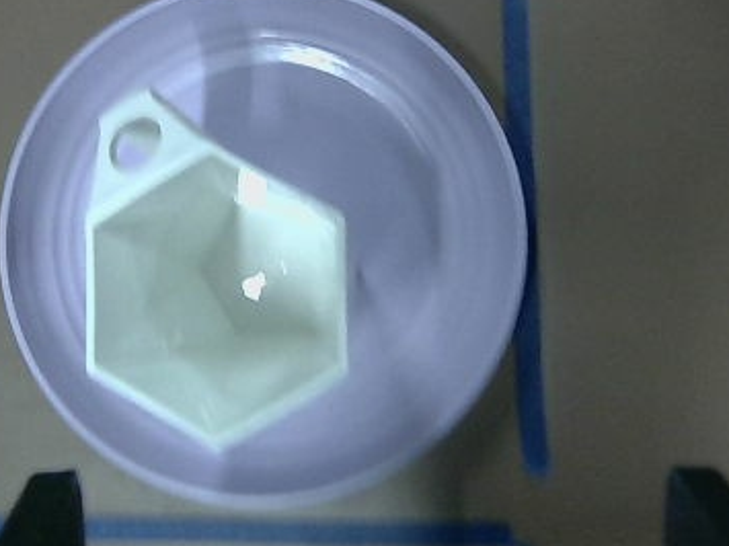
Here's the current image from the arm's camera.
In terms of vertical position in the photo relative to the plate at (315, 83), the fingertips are further down.
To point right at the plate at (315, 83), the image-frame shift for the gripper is up.
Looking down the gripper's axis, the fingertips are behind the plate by 8.8in.
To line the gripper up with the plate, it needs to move 0.3in left.
